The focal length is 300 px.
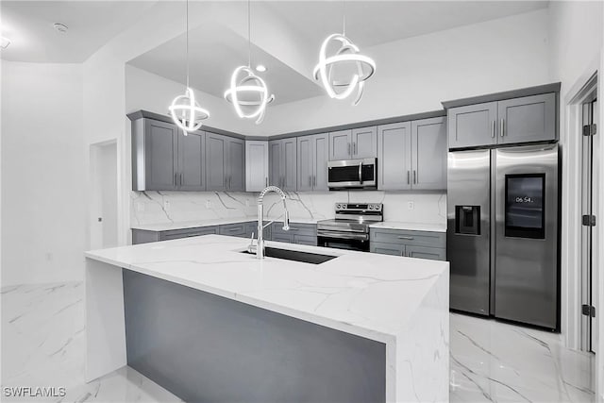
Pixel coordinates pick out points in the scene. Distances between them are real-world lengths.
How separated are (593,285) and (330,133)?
3210 millimetres

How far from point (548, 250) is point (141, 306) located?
3.44 meters

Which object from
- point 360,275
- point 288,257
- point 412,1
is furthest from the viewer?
point 412,1

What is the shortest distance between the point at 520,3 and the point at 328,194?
3.18 metres

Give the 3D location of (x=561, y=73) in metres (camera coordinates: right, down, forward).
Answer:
(2.38, -1.18, 2.78)

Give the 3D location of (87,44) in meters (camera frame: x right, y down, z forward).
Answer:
(-2.79, -2.03, 3.93)

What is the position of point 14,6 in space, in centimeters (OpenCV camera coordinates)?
(-295, -200, 311)

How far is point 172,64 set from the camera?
3.73 m

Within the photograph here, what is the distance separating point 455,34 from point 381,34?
35.3 inches

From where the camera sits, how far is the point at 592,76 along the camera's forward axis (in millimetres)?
1962

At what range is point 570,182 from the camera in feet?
8.18

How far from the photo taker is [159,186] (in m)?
3.72

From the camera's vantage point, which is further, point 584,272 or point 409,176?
point 409,176

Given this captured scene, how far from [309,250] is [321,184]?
247cm

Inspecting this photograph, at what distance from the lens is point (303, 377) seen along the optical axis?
142 centimetres

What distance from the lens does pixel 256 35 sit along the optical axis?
3.24m

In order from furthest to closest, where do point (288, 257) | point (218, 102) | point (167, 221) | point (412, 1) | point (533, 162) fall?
point (218, 102), point (167, 221), point (412, 1), point (533, 162), point (288, 257)

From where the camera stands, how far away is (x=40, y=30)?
3.52 meters

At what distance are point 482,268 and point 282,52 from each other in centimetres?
325

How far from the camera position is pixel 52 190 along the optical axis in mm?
4344

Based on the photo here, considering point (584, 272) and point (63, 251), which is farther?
point (63, 251)

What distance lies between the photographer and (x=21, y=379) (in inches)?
82.0

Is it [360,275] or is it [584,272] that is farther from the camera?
[584,272]
